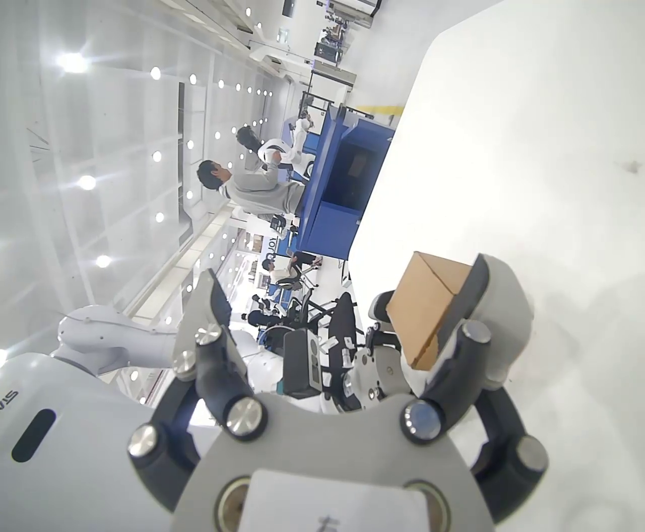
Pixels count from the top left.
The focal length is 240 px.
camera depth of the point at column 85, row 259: 322.4cm
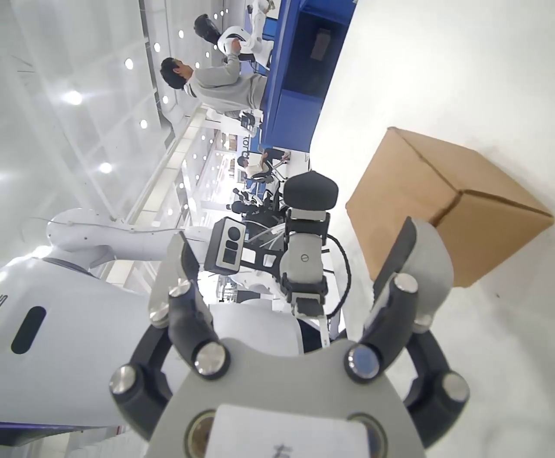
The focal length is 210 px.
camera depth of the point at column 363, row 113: 34.5cm
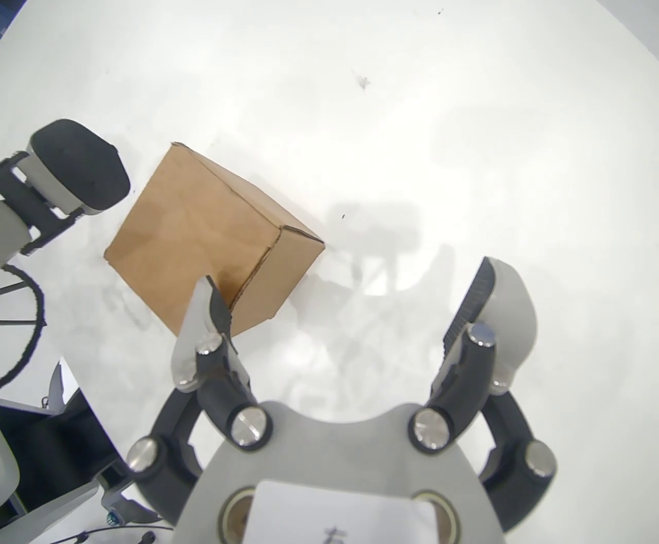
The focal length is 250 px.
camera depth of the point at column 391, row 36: 18.4cm
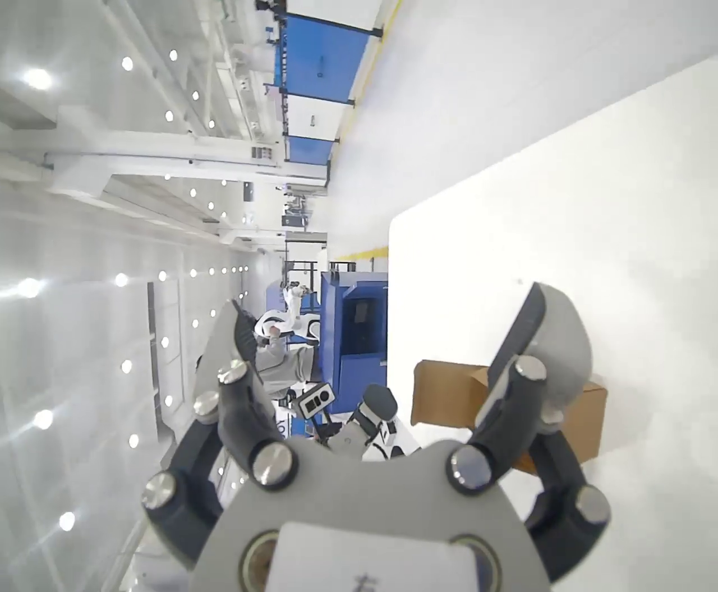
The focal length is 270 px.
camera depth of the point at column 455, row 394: 31.6cm
